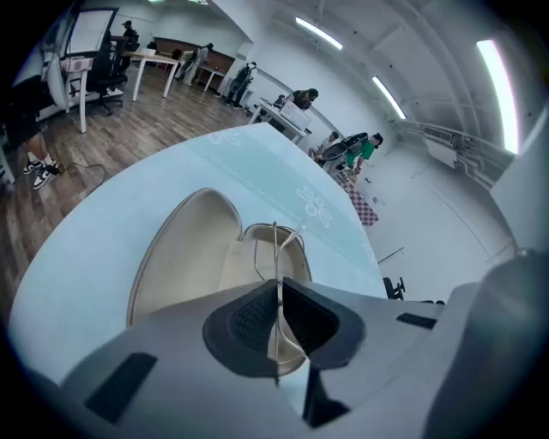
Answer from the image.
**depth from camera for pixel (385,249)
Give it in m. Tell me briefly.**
The camera is separated from pixel (385,249) by 2.243 metres.

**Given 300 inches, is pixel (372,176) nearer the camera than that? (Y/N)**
Y

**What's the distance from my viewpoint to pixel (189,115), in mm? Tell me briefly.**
From the viewpoint of this photo, pixel (189,115) is 1549 millimetres away.

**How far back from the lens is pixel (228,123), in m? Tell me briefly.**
The distance between the lens and pixel (228,123) is 2.229 metres.

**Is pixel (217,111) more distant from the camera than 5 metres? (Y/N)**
N

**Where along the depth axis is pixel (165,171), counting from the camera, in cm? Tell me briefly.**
Seen from the camera, pixel (165,171) lies at a depth of 14.8 centimetres.

